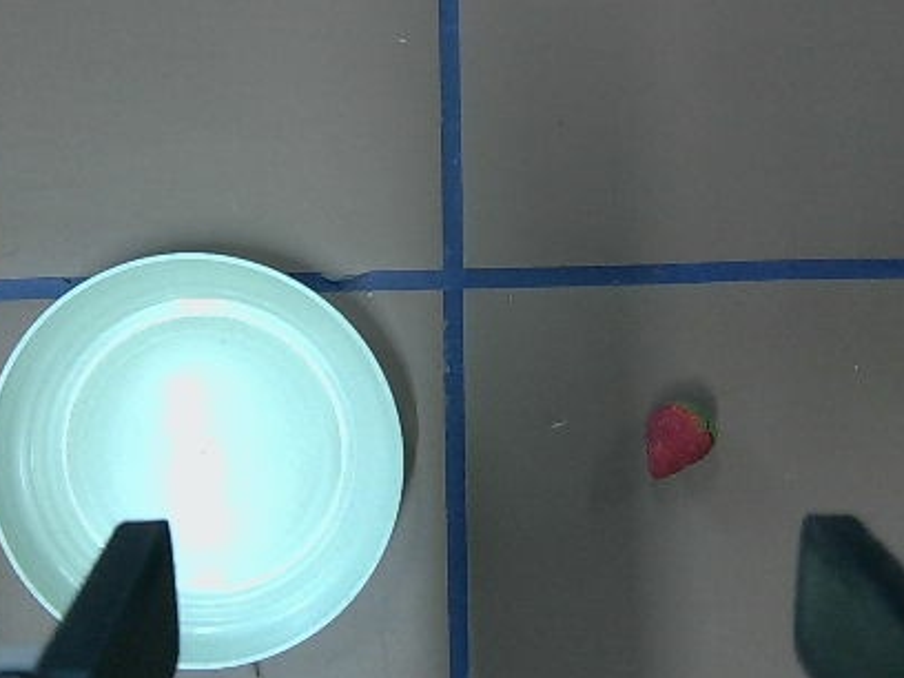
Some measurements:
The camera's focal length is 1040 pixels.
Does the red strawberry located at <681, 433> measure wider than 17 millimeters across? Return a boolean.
True

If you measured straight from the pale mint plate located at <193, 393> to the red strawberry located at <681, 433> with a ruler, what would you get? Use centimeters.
23.6 centimeters.

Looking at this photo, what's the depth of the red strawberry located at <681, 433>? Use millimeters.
494 millimeters.

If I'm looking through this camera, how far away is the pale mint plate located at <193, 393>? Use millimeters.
505 millimeters.

